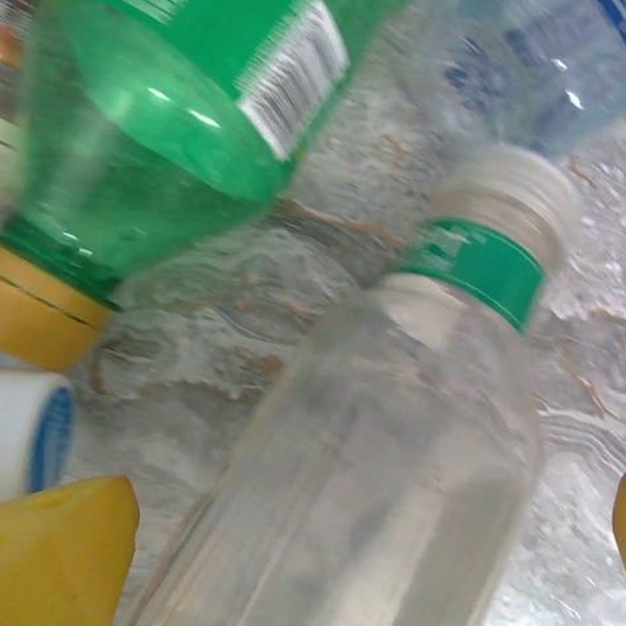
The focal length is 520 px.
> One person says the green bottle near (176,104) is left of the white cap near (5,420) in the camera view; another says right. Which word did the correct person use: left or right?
right
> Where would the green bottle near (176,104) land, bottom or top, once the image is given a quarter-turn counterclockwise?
bottom
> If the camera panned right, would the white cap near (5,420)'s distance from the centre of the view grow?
yes
